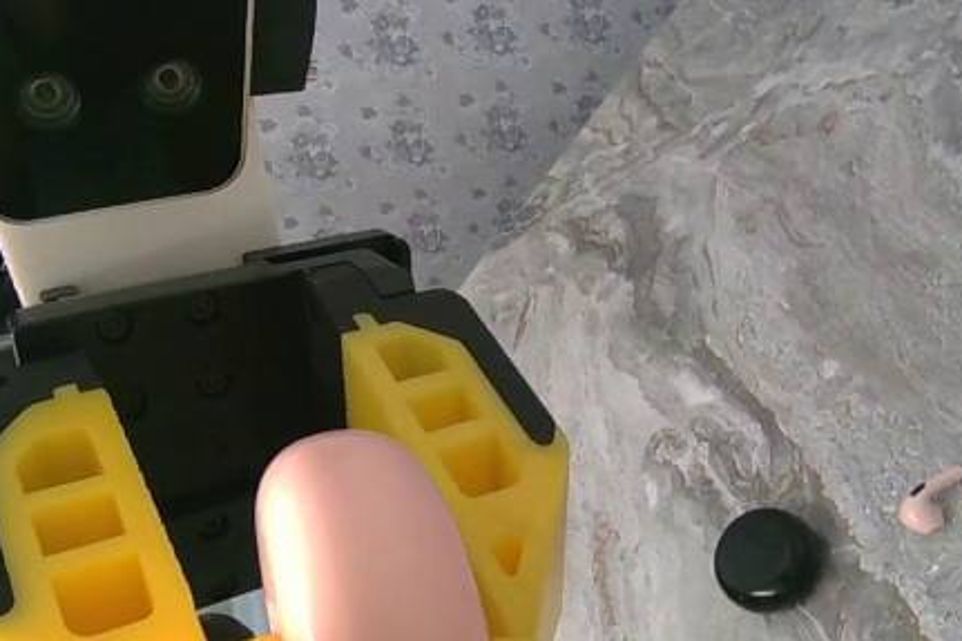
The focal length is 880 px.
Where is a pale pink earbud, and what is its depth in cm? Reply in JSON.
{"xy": [920, 514], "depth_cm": 35.9}
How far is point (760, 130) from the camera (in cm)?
55.8
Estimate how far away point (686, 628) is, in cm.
43.5
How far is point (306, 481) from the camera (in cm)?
9.0
